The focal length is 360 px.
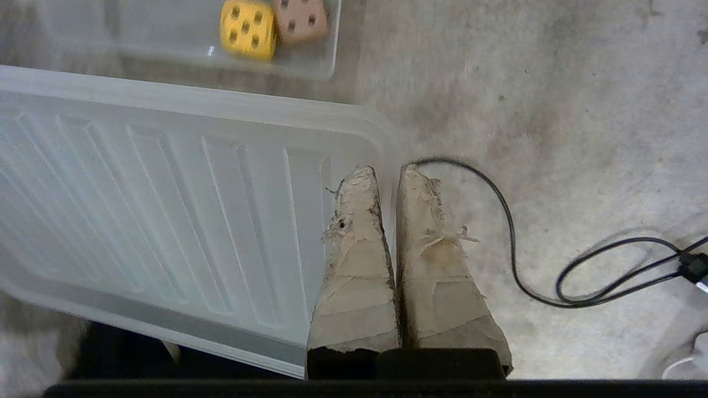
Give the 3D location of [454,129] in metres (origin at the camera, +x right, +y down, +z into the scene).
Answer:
(0.126, -0.091, 0.450)

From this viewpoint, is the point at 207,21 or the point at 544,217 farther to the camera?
the point at 544,217

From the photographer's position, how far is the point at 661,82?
1.484ft

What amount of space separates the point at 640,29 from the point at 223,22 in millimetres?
484

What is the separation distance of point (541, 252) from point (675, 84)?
27.8cm

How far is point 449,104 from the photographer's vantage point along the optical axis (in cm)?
43.8

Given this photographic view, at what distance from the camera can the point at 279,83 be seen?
1.362 feet

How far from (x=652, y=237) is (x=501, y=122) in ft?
1.09

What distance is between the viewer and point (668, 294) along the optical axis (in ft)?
1.94

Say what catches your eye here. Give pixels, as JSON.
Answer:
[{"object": "thin black cable", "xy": [519, 282]}]

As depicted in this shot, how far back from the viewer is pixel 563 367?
63.5 cm

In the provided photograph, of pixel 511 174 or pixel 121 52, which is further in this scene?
pixel 511 174

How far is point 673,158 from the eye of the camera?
498 millimetres

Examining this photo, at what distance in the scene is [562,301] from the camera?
57.7 cm

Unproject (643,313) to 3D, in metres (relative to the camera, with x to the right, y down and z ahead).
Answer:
(0.493, 0.193, 0.601)

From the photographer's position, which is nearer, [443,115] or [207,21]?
[207,21]

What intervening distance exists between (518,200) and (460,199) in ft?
0.28

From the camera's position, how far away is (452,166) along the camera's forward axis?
469 mm
